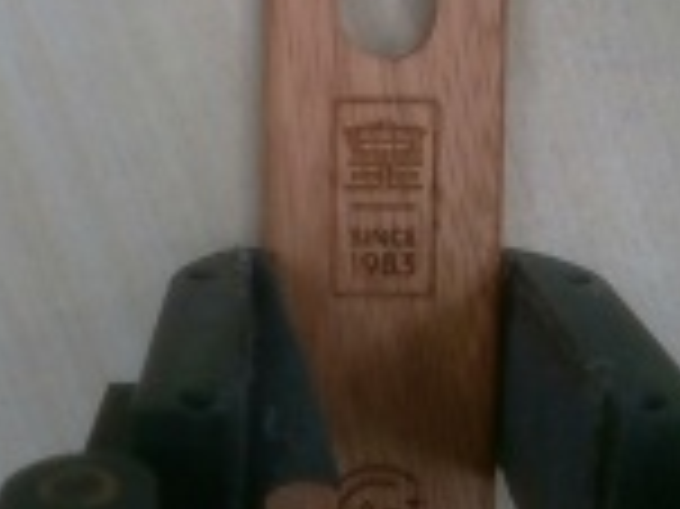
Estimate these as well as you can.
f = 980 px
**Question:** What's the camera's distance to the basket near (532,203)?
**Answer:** I can't see the basket here.

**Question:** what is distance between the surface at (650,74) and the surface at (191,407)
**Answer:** Best guess: 2.7 in.

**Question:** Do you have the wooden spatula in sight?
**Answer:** Yep

